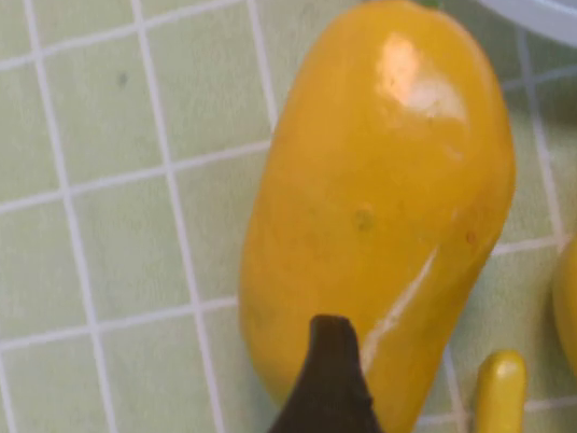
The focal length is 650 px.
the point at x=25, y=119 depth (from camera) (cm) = 23.0
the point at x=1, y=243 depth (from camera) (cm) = 23.4
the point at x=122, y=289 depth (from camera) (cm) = 22.6
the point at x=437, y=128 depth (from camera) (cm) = 15.7
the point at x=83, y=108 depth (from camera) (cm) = 22.5
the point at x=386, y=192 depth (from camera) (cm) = 15.9
